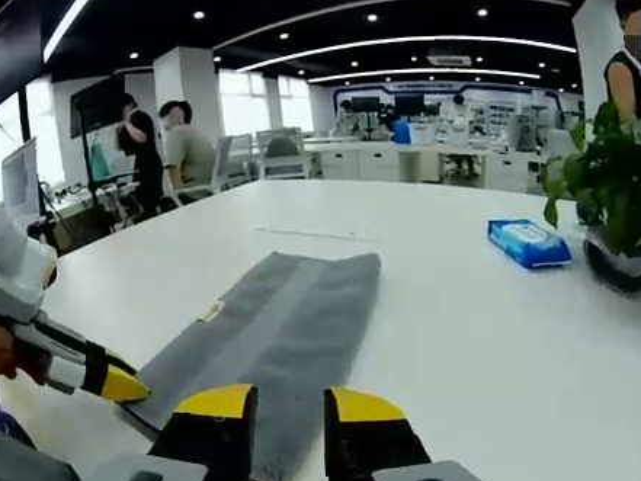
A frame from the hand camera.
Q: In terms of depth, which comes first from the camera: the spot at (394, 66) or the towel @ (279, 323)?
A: The towel @ (279, 323), by the look of it.
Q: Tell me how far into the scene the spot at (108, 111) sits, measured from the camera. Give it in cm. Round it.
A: Roughly 144 centimeters from the viewpoint.
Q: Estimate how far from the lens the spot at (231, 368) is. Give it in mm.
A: Roughly 266 millimeters.
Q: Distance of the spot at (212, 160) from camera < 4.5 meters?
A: yes
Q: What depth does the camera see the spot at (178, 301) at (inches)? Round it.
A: The spot at (178, 301) sits about 16 inches away.
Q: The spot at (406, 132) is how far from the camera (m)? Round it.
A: Roughly 3.14 meters.
